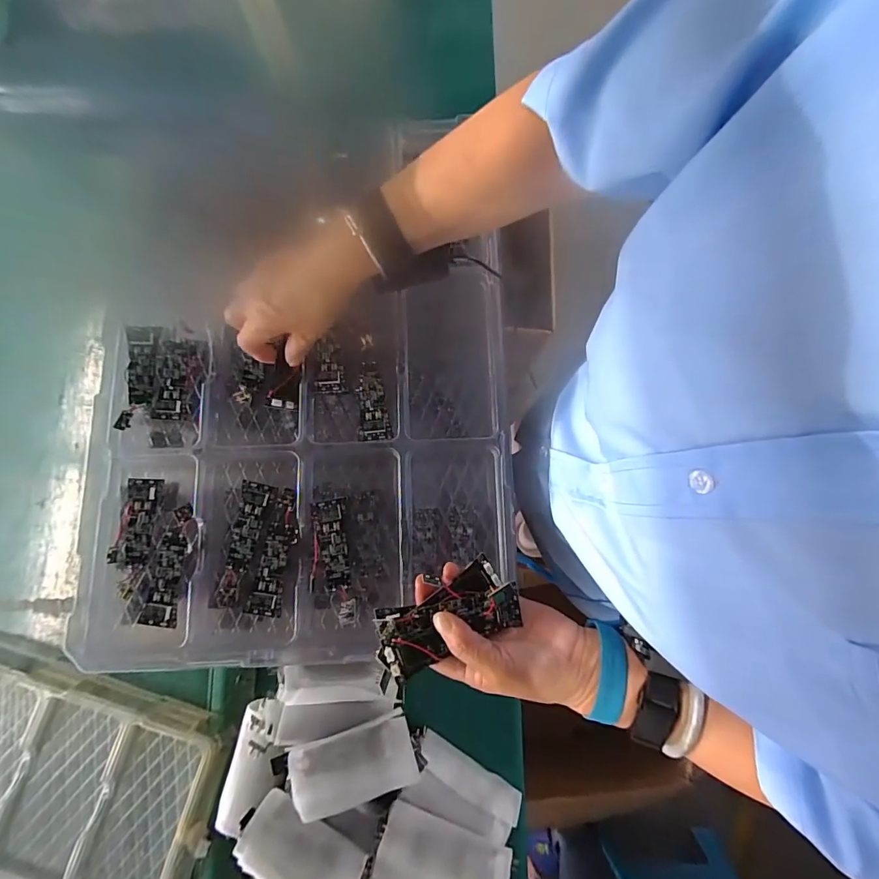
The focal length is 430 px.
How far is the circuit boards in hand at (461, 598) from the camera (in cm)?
33.9
